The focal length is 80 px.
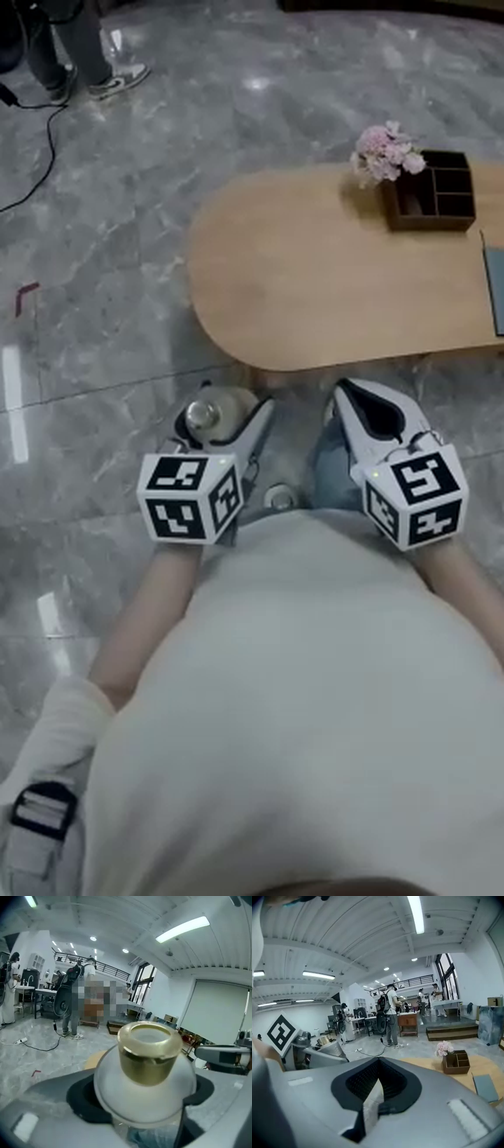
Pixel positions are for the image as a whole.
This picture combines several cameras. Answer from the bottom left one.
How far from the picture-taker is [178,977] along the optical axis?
2.273 m

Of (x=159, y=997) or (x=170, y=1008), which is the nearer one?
(x=170, y=1008)

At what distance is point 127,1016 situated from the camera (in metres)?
3.567

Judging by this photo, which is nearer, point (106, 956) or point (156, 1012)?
point (156, 1012)

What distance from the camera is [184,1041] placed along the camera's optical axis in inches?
69.96

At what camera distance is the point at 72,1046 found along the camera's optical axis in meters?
1.243

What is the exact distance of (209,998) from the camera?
141.8 centimetres

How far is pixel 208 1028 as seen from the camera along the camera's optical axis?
1405 mm

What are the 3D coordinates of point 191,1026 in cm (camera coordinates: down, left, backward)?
(12.0, -194.1, -186.2)

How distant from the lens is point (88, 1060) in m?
0.561

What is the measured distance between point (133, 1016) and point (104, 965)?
5281mm

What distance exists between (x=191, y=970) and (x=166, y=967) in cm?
96.7

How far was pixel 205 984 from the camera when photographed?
4.934 ft

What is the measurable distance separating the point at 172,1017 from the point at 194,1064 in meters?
1.597

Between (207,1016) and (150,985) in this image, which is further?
(150,985)

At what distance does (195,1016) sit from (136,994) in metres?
4.258

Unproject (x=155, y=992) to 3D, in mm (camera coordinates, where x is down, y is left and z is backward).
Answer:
(-1349, -1311, -3261)

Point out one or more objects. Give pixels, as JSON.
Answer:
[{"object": "small container", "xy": [145, 1062]}]
